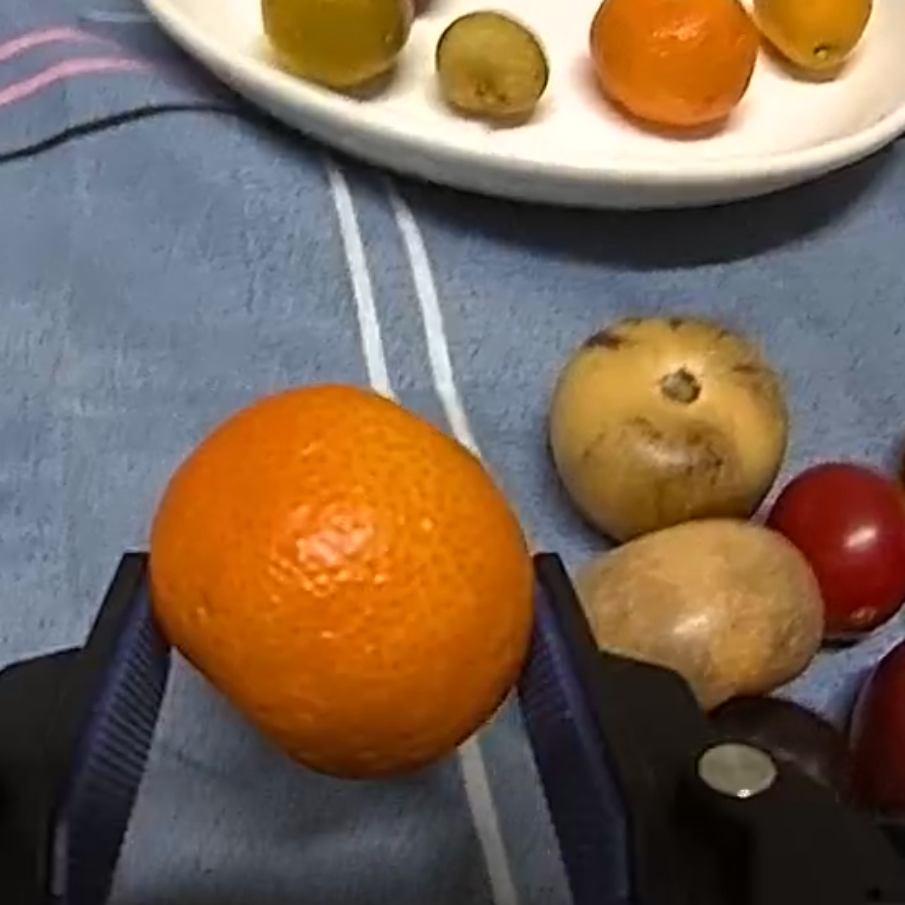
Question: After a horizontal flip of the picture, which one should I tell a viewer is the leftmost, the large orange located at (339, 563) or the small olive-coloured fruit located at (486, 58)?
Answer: The small olive-coloured fruit

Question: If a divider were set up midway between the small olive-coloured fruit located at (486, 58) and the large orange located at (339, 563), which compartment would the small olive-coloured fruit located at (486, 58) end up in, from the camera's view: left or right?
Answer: Right

